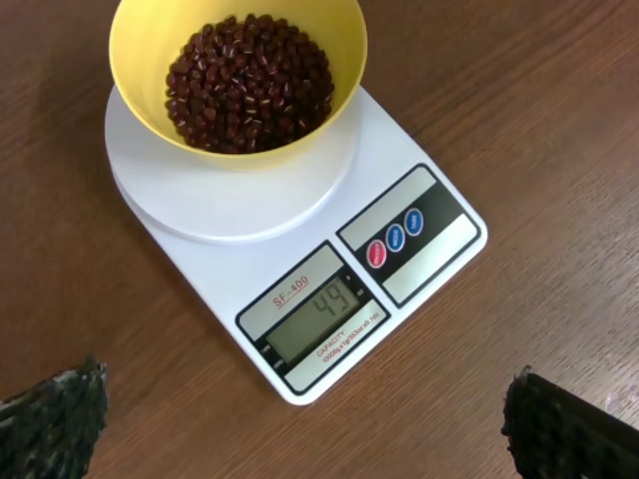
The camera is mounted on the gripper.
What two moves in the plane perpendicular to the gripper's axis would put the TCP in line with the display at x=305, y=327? 0.4 cm to the left and 7.5 cm down
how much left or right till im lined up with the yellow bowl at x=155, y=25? 8.1 cm to the left
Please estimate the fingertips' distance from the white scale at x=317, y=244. 15.0 cm
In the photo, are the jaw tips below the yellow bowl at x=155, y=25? yes
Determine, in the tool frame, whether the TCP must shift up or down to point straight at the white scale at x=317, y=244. down
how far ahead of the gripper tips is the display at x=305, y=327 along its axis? 12.0 cm
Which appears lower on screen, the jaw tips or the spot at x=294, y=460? the spot at x=294, y=460
